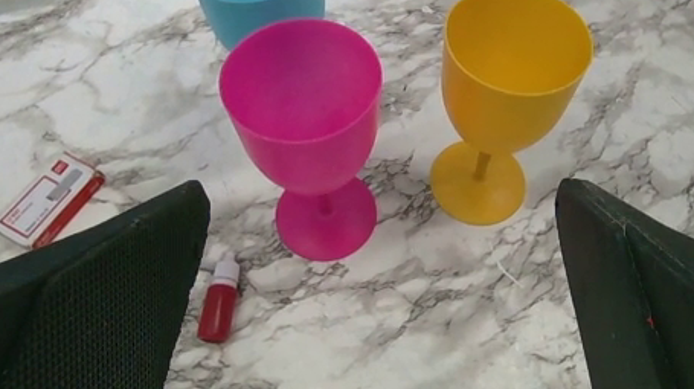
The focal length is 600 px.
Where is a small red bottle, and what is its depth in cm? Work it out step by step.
Pixel: (220, 301)
Endpoints: (211, 341), (231, 252)
Apparent size = sqrt((231 - 211)^2 + (341 - 252)^2) = 91 px
Actual size: about 6.2 cm
Distance = focal length * actual size / apparent size = 600 * 6.2 / 91 = 40.9 cm
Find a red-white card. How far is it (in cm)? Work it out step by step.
Pixel: (46, 202)
Endpoints: (31, 186), (69, 221)
Apparent size = sqrt((69 - 31)^2 + (221 - 186)^2) = 52 px
Actual size: about 3.9 cm
Distance = focal length * actual size / apparent size = 600 * 3.9 / 52 = 45.0 cm
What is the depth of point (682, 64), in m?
0.54
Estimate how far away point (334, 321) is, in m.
0.40
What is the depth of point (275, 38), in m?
0.33
